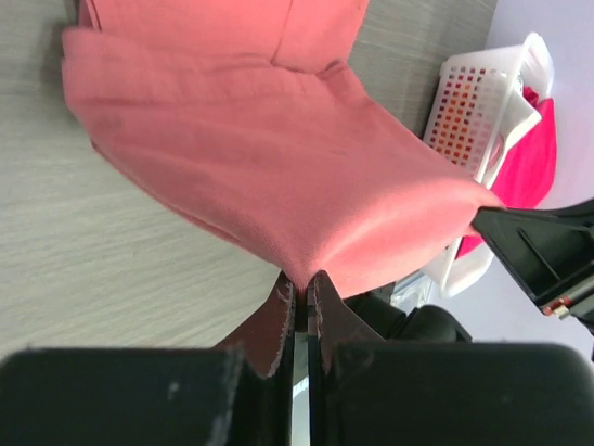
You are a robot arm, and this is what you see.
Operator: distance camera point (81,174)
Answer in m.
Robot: 0.247
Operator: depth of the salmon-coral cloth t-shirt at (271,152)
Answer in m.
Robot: 0.234
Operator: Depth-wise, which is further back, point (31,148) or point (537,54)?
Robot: point (537,54)
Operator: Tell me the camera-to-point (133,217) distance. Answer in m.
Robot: 0.283
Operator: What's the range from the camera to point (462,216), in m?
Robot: 0.287
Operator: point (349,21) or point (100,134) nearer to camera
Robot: point (100,134)
